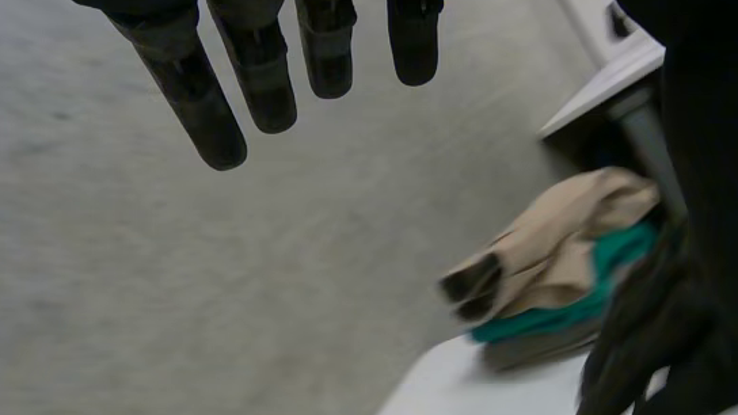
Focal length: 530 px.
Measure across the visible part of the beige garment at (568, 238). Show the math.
Actual span ≈ 26.3 cm
Endpoints: (473, 320), (642, 177)
Span in the image = √((642 − 473)² + (320 − 177)²) = 221 px
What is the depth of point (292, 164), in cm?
92.2
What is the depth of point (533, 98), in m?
1.819
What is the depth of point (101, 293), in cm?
63.3
